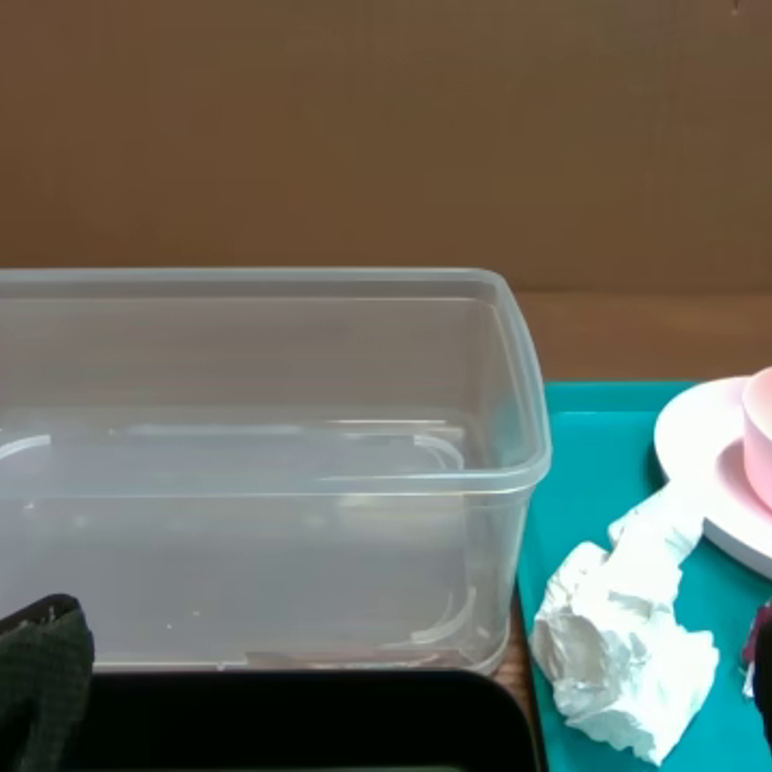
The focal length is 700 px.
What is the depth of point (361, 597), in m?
0.270
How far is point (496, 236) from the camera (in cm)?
59.3
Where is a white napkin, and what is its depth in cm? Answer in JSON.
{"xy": [627, 665], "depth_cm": 22.0}
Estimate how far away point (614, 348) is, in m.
0.525
